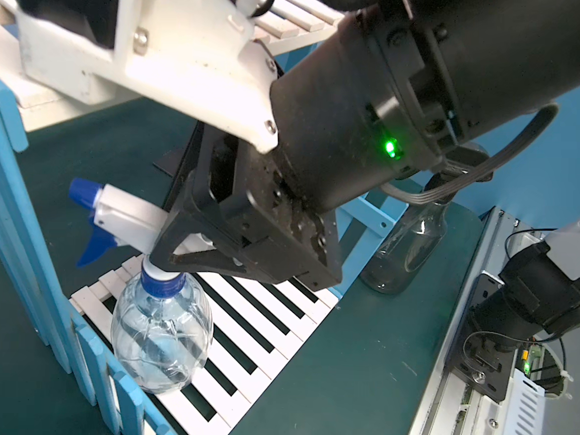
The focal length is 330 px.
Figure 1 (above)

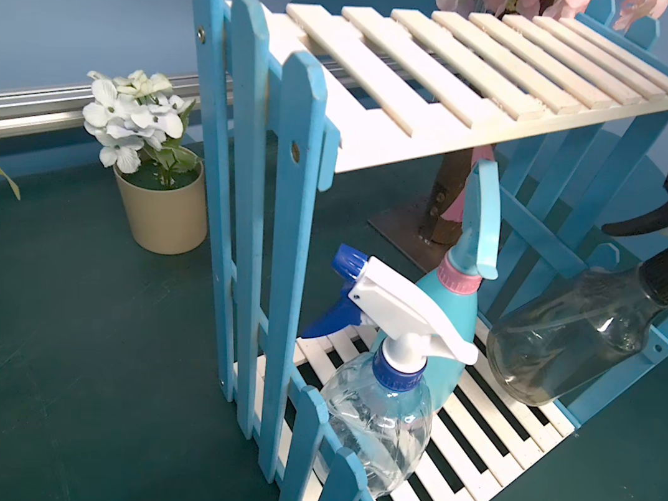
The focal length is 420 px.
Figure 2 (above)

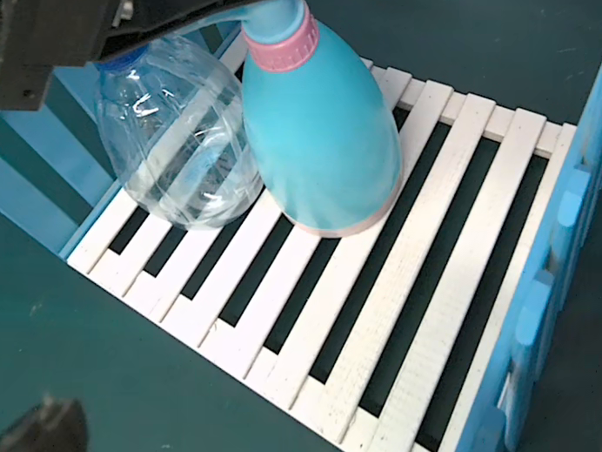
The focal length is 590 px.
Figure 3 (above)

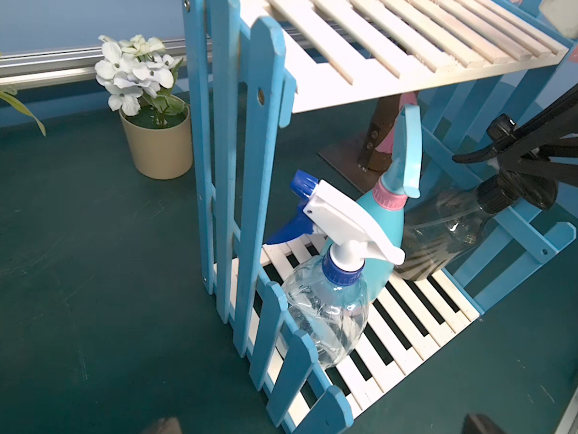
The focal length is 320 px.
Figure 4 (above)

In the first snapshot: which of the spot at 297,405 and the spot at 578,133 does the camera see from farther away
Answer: spot at 578,133
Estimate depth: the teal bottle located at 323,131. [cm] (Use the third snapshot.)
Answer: 30.3
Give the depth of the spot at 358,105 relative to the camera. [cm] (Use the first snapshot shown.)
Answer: 12.7
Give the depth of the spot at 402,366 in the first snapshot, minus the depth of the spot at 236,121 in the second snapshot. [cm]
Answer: 21.9
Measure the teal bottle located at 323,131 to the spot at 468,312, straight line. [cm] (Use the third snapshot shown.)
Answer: 12.9
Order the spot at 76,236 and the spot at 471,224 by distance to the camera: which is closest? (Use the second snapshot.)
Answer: spot at 471,224
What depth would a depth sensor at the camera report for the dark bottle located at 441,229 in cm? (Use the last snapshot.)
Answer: 34.1
